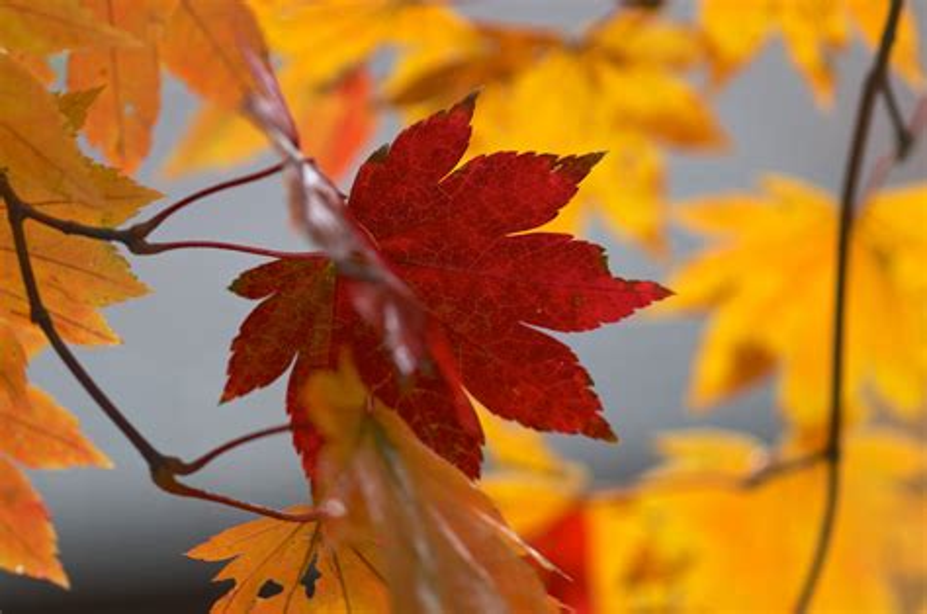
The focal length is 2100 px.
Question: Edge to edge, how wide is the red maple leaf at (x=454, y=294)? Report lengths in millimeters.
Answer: 76 mm or so.

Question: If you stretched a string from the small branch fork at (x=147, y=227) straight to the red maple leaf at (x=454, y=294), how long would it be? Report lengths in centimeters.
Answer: The distance is about 5.5 cm.

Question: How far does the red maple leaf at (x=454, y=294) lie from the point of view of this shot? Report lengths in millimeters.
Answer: The red maple leaf at (x=454, y=294) sits about 370 mm away.

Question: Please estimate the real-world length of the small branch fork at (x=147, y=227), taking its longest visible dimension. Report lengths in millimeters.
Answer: Around 49 mm long.

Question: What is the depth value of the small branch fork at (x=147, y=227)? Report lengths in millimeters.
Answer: Estimated at 353 mm.

